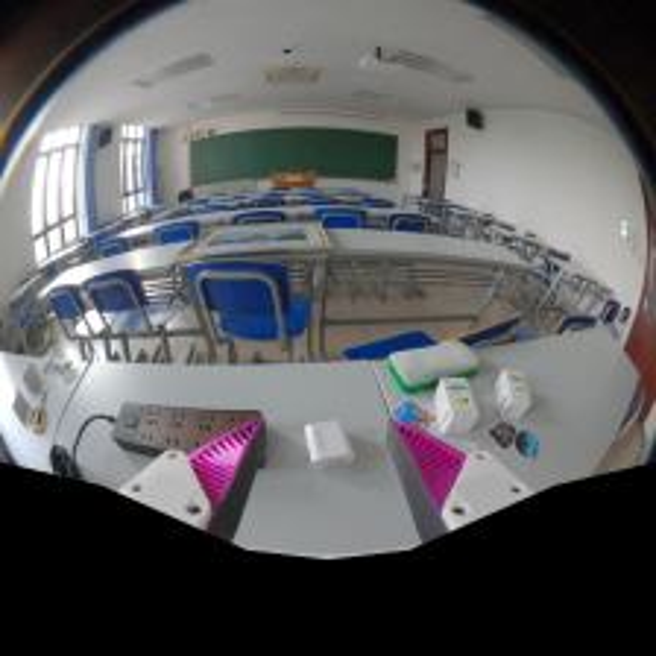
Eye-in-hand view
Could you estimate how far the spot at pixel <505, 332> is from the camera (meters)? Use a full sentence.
The camera sees the spot at pixel <505, 332> at a depth of 0.524 meters.
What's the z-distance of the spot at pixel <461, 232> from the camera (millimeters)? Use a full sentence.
The distance from the camera to the spot at pixel <461, 232> is 4037 millimeters.
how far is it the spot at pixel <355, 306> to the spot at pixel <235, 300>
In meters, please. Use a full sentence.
The direct distance between the spot at pixel <355, 306> and the spot at pixel <235, 300> works out to 1.437 meters.
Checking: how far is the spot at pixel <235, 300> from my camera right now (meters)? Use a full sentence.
The spot at pixel <235, 300> appears at a camera distance of 0.844 meters.
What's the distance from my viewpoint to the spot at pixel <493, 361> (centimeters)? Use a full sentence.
Along the camera's viewing axis, the spot at pixel <493, 361> is 43.6 centimeters out.
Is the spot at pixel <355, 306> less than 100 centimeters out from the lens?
Nope.
